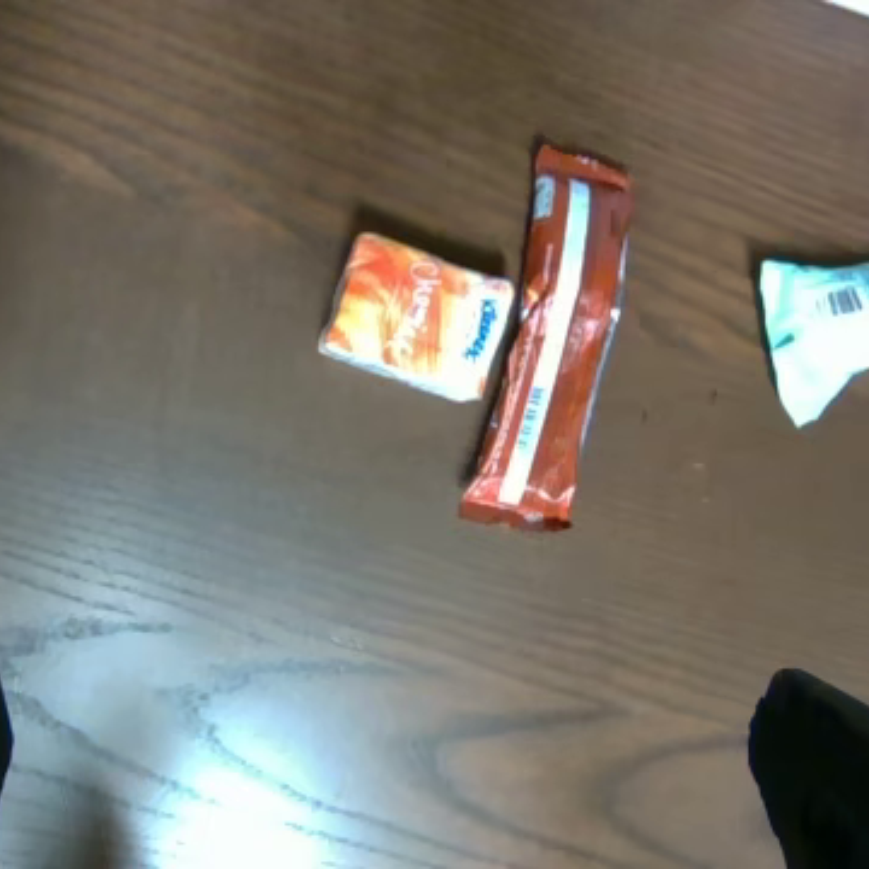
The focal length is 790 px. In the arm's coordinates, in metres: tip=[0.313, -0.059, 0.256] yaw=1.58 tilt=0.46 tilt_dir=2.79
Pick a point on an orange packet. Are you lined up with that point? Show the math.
Orange packet: pixel (522, 486)
Going straight down, the gripper lands at: (271, 492)
Offset right in the picture: about 0.109 m
Offset up in the picture: about 0.005 m
Picture right, in the arm's axes = (cos(yaw), sin(yaw)) = (cos(1.58), sin(1.58)) = (-0.009, 1.000)
Picture up, in the arm's axes = (-sin(yaw), cos(yaw)) = (-1.000, -0.009)
Move = offset right * picture right + offset up * picture up = 0.109 * (-0.009, 1.000) + 0.005 * (-1.000, -0.009) = (-0.006, 0.109) m
New position = tip + move = (0.313, -0.059) + (-0.006, 0.109) = (0.307, 0.050) m
Length of the move = sqrt((-0.006)^2 + 0.109^2) = 0.109 m
Lined up (within 0.02 m)? 0.109 >= 0.02, so no
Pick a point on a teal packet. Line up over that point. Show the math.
Teal packet: pixel (860, 315)
Going straight down, the gripper lands at: (271, 492)
Offset right in the picture: about 0.270 m
Offset up in the picture: about 0.086 m
Picture right, in the arm's axes = (cos(yaw), sin(yaw)) = (cos(1.58), sin(1.58)) = (-0.009, 1.000)
Picture up, in the arm's axes = (-sin(yaw), cos(yaw)) = (-1.000, -0.009)
Move = offset right * picture right + offset up * picture up = 0.270 * (-0.009, 1.000) + 0.086 * (-1.000, -0.009) = (-0.088, 0.269) m
New position = tip + move = (0.313, -0.059) + (-0.088, 0.269) = (0.225, 0.210) m
Length of the move = sqrt((-0.088)^2 + 0.269^2) = 0.283 m
Already lined up (within 0.02 m)? 0.283 >= 0.02, so no
